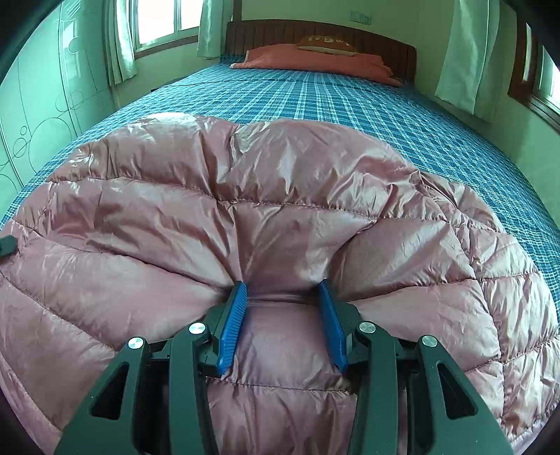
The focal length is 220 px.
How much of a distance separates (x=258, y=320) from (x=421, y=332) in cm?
8.7

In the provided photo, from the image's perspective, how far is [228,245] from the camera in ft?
0.401

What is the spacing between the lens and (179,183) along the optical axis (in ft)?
0.433

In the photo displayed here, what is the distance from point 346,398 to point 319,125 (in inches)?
6.65

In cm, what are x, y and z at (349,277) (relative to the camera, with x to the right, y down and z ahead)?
(3.9, 2.5, 11.8)

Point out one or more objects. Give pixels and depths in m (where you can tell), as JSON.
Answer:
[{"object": "pale green wardrobe", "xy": [39, 116]}, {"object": "salmon pillow", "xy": [315, 63], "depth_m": 0.906}, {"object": "blue plaid sheet", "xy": [350, 102], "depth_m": 0.424}]

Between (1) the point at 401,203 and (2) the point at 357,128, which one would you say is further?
(2) the point at 357,128

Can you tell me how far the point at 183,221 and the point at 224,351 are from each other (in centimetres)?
8.2

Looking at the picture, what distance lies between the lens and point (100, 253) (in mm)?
110

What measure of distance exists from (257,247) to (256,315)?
39 millimetres

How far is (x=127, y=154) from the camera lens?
0.425ft

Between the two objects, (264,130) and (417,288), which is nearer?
(417,288)

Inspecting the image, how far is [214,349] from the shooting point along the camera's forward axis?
0.222 feet

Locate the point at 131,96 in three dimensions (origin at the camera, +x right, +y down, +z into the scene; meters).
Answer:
(-1.541, -1.409, 1.448)

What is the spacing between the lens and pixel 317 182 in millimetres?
128

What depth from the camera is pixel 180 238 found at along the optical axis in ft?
0.386

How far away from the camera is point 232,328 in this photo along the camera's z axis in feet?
0.277

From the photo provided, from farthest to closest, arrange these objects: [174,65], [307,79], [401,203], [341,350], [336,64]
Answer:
1. [174,65]
2. [336,64]
3. [307,79]
4. [401,203]
5. [341,350]
